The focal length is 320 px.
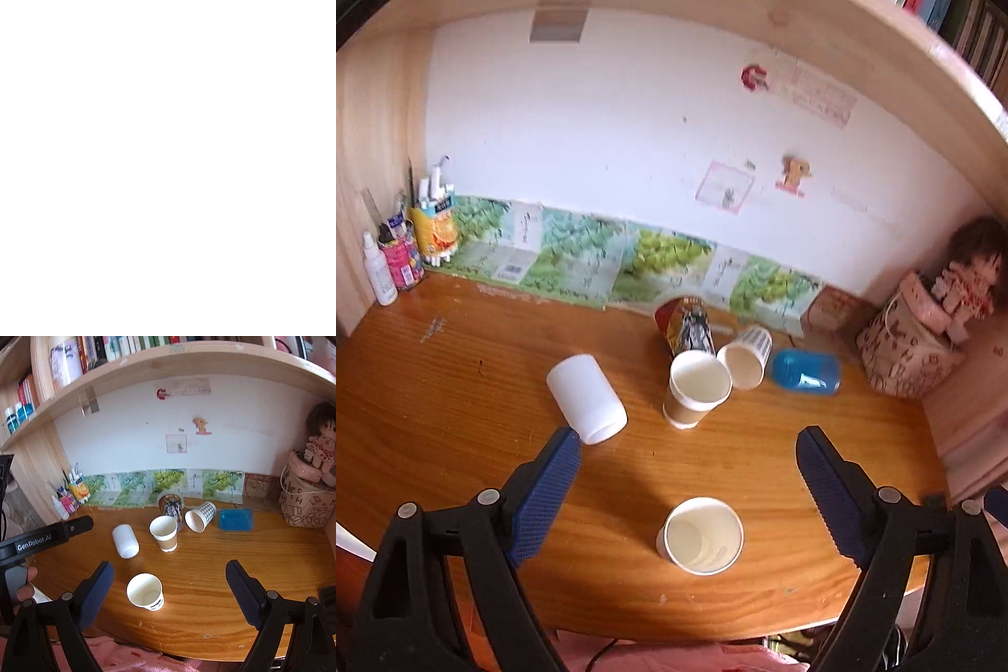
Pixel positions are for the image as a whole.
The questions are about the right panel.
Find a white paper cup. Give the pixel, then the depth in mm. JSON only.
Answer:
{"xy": [701, 536], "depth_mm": 300}

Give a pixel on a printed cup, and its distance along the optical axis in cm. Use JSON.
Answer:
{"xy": [687, 327], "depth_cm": 42.0}

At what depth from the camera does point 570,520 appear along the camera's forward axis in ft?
0.92

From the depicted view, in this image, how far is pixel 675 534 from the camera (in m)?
0.30

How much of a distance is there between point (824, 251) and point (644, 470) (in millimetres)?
454

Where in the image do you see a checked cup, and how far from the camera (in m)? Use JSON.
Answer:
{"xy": [745, 358], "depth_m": 0.436}

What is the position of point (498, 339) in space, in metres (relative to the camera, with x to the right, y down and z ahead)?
(-0.245, 0.004, 0.404)

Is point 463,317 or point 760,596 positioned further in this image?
point 463,317

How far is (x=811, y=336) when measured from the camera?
0.59m

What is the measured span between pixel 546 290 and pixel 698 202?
280 mm

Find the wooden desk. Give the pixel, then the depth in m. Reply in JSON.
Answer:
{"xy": [426, 393], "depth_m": 0.317}

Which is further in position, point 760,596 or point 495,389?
point 495,389

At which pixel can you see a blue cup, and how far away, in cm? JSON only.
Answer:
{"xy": [806, 371], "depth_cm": 45.4}

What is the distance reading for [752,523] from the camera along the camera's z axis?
32.6 centimetres

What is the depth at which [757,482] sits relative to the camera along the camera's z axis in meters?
0.36

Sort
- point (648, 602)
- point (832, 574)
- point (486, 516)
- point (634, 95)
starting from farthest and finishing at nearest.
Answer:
point (634, 95) > point (832, 574) > point (648, 602) > point (486, 516)

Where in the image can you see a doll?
(963, 289)

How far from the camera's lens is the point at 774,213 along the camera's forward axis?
1.518ft

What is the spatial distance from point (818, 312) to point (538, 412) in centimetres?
53.7

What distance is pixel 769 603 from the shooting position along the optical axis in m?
0.26

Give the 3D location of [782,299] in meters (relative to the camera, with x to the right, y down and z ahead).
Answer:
(0.210, -0.071, 0.582)

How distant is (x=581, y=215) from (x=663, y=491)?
43.2cm

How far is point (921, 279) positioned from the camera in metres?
0.46
